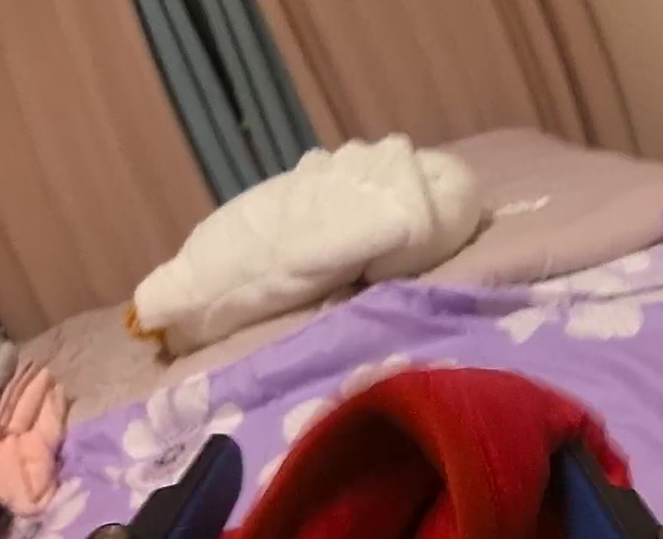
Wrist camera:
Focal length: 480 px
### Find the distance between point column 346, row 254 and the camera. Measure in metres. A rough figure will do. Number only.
0.61

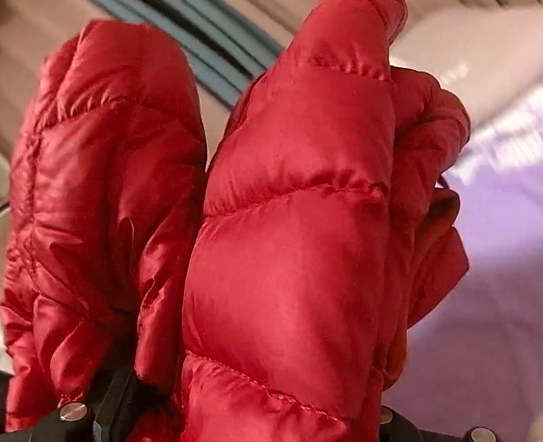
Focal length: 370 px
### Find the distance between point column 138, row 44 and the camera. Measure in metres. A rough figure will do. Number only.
0.10

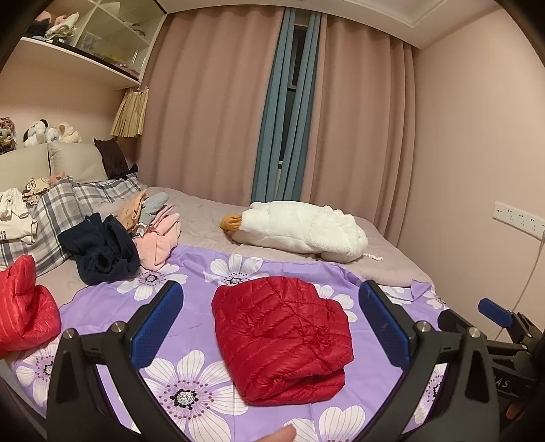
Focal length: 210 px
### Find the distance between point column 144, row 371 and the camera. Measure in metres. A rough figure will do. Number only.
0.28

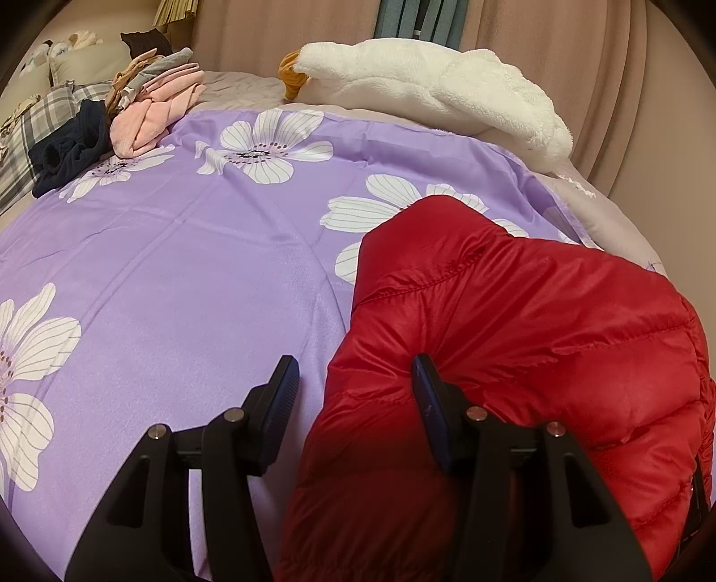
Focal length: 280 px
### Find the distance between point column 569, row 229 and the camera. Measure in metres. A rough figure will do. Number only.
0.30

